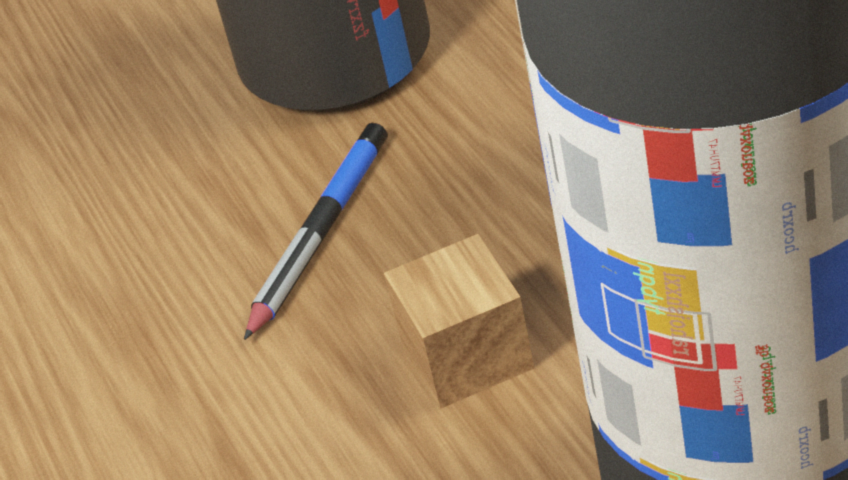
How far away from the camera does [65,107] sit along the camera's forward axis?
0.682 metres

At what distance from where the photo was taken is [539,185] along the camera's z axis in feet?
2.024

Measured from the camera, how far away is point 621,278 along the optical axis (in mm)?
437

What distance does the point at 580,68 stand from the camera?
1.314 ft

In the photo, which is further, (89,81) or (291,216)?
(89,81)

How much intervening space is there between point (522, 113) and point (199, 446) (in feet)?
0.494

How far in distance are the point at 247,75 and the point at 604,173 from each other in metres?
0.259

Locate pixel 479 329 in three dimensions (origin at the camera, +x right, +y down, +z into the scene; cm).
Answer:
(1.4, 2.3, 54.8)

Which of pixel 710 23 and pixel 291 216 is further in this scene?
pixel 291 216

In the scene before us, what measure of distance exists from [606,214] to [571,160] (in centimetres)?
1.3

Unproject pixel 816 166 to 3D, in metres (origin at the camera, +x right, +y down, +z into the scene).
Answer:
(0.076, -0.014, 0.408)

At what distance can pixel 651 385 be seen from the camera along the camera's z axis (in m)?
0.456

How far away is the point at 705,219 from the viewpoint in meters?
0.414

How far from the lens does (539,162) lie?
2.048ft

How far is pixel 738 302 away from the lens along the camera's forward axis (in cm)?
42.9

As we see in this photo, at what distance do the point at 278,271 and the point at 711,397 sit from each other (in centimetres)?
18.2

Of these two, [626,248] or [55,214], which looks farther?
[55,214]

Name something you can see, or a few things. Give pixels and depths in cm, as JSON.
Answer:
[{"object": "block", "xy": [460, 320], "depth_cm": 54.4}]
